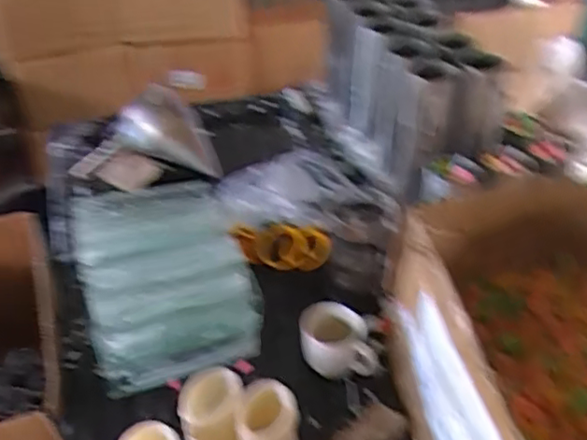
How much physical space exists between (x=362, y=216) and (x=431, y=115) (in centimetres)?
24.2

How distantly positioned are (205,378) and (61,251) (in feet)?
1.25

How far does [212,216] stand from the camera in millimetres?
944

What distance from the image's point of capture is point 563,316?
829 millimetres

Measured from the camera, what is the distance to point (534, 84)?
2.44 meters

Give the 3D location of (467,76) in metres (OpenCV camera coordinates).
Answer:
(0.283, -0.233, 1.003)

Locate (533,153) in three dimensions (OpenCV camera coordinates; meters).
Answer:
(0.406, -0.112, 1.045)

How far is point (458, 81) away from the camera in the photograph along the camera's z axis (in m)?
1.00

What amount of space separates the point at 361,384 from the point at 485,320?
202mm

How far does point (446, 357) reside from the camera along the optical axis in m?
0.59

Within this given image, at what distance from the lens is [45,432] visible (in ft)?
2.47

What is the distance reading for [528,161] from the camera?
1.03 meters

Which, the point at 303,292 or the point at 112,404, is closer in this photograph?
the point at 112,404

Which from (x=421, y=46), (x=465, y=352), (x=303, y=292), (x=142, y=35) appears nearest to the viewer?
(x=465, y=352)

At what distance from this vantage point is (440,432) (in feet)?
2.05

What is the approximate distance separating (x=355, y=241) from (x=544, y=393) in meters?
0.32

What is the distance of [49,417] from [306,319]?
338mm

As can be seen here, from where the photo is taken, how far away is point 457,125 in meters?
1.03

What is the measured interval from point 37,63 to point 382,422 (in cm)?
162.4

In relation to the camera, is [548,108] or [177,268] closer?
[177,268]

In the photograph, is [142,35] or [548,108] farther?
[548,108]

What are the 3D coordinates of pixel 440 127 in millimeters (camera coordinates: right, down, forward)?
(247, -155, 1038)

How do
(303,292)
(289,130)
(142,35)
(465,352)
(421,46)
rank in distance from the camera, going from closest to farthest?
1. (465,352)
2. (303,292)
3. (421,46)
4. (289,130)
5. (142,35)
